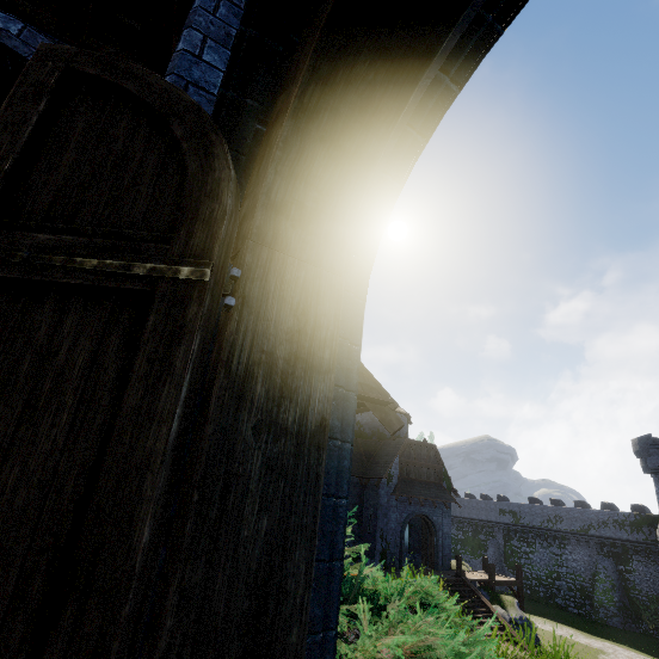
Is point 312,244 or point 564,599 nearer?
point 312,244

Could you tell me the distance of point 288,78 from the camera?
1283 millimetres

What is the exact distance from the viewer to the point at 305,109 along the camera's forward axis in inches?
48.3

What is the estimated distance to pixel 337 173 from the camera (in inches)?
52.3

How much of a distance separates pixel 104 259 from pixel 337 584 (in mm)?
1157

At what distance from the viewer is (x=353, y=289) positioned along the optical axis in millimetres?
1508

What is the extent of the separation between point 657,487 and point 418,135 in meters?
46.7

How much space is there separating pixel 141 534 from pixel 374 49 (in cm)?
141

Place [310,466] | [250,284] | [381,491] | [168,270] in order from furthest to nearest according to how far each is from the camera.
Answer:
[381,491]
[250,284]
[310,466]
[168,270]

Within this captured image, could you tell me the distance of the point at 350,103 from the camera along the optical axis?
1254 mm

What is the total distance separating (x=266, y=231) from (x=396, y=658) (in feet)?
8.40

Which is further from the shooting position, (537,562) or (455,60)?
(537,562)

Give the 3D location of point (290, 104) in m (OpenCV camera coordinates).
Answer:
(-0.12, -0.70, 1.21)

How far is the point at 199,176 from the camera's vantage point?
1120mm

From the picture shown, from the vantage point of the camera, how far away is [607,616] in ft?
116

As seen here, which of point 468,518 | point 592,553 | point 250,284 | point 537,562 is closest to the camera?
point 250,284

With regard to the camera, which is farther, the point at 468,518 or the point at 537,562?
the point at 468,518

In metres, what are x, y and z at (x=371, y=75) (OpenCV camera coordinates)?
(0.13, -0.78, 1.22)

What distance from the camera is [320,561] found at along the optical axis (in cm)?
112

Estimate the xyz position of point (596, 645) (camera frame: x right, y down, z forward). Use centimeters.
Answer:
(2027, 2406, 2827)

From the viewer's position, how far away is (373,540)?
27233mm

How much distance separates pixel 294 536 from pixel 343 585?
8.07ft

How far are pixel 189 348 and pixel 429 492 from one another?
1230 inches
